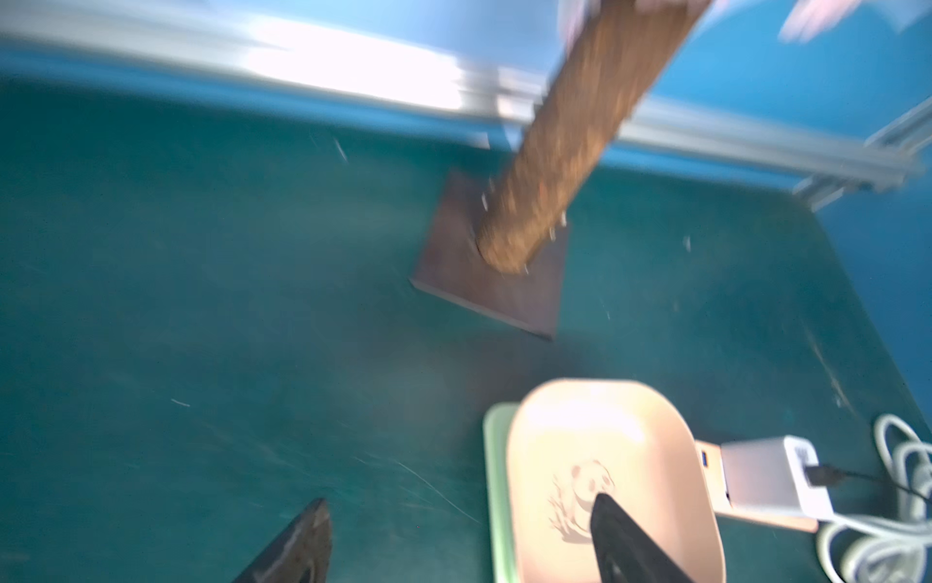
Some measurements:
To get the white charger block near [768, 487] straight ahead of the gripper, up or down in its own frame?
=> down
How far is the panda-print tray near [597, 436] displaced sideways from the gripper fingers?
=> 10.5 cm right
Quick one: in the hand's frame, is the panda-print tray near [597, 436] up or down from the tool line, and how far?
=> 10.1 cm down
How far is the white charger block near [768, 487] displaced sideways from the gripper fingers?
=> 22.5 cm right
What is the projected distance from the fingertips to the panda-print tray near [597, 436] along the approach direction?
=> 12.2 cm
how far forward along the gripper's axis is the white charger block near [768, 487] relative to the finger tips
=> 9.6 cm
